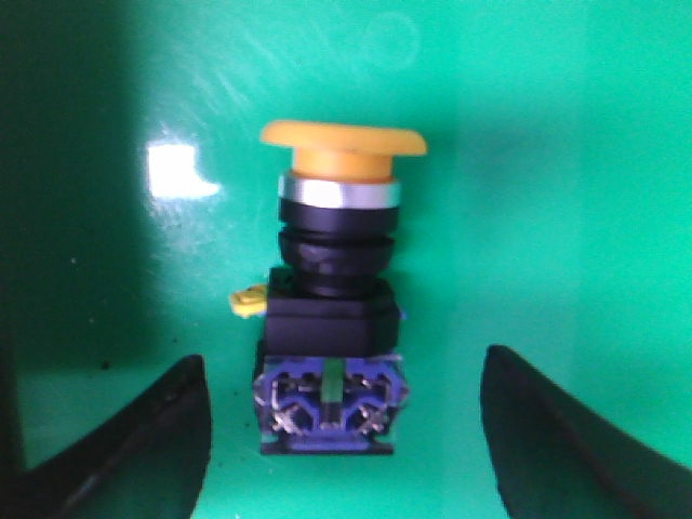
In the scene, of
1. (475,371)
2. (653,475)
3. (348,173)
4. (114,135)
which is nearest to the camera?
(653,475)

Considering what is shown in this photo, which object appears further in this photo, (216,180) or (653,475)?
(216,180)

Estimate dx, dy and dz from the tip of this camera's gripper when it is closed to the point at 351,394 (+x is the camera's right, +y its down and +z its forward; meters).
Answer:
(-0.001, 0.004, 0.014)

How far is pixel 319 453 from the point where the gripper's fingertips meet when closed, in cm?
2.4

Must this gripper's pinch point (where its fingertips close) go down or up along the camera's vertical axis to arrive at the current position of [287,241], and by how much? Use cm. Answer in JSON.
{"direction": "up", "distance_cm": 3.3}

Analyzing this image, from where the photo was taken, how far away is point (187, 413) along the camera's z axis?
9.7 cm

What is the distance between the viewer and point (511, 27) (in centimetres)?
15.3

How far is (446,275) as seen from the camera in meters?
0.160

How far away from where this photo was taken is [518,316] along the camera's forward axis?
0.164 metres

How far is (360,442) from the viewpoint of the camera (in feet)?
0.431

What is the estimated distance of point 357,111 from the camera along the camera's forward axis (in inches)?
5.93

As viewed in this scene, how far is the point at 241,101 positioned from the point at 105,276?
0.060m

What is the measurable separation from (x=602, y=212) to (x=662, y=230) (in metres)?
0.020

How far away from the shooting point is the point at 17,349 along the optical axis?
145 millimetres

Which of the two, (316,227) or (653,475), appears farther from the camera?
(316,227)

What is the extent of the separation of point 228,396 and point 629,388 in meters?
0.127

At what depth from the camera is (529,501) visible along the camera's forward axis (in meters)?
0.092

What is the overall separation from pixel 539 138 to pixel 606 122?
0.022 metres

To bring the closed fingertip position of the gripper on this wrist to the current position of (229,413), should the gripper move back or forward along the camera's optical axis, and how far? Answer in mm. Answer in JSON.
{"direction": "forward", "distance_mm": 39}

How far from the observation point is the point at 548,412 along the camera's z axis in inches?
3.36

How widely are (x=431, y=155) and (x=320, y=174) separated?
47 mm

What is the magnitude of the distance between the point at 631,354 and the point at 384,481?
8.8 cm

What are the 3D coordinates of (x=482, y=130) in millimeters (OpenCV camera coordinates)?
(41, -34, 156)

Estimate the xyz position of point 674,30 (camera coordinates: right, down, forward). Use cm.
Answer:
(9.8, -6.4, 15.9)

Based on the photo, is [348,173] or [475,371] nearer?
[348,173]

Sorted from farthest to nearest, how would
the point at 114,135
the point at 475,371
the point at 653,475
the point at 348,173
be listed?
the point at 475,371 → the point at 114,135 → the point at 348,173 → the point at 653,475

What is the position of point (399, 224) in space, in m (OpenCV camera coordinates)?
(0.017, -0.007, 0.156)
